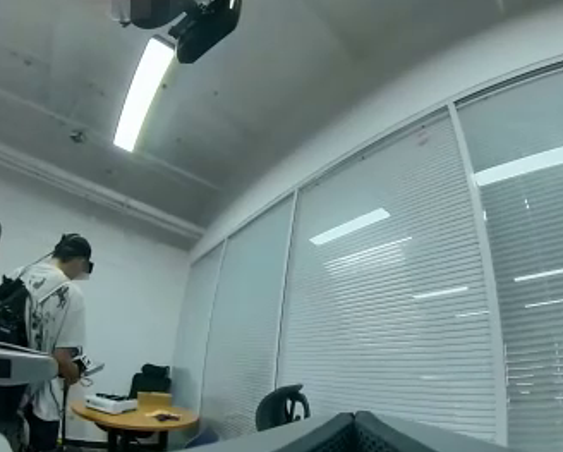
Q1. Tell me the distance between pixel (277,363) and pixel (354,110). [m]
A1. About 1.68 metres.

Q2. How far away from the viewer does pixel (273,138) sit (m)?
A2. I'd estimate 2.80 metres.

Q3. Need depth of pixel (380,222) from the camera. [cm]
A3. 111 centimetres from the camera.

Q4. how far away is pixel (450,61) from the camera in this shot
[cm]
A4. 120 centimetres from the camera.

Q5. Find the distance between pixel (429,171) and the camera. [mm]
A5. It's 1005 millimetres away.

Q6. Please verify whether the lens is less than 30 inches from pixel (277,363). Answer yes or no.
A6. no

